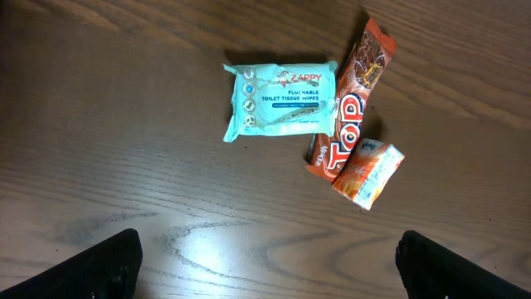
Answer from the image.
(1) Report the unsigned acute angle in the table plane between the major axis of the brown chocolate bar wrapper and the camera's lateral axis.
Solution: 67°
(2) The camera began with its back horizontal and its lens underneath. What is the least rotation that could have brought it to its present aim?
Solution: 15°
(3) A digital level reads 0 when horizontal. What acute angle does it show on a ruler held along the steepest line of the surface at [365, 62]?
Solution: 13°
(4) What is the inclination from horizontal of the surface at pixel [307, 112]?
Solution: 3°
